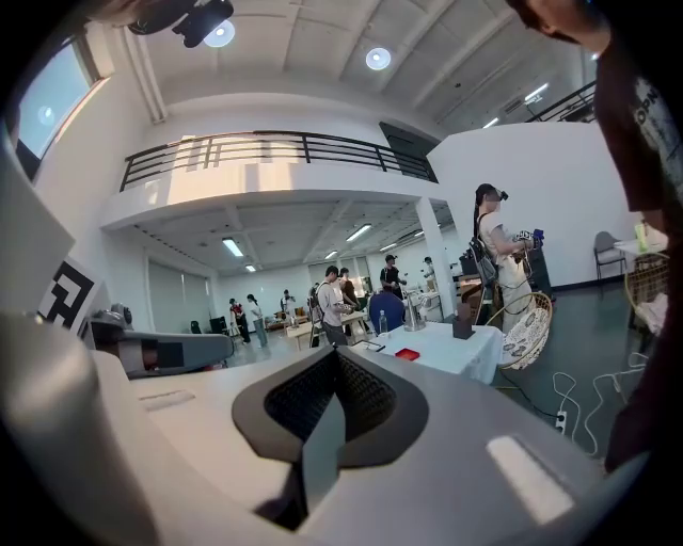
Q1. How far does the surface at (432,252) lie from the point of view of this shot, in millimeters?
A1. 2751mm

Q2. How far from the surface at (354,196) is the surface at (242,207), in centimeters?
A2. 182cm

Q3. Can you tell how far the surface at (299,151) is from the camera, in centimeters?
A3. 220cm

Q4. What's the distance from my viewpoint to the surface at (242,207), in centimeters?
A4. 231cm

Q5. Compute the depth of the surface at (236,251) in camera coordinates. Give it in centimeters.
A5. 327cm

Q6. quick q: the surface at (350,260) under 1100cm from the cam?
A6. yes

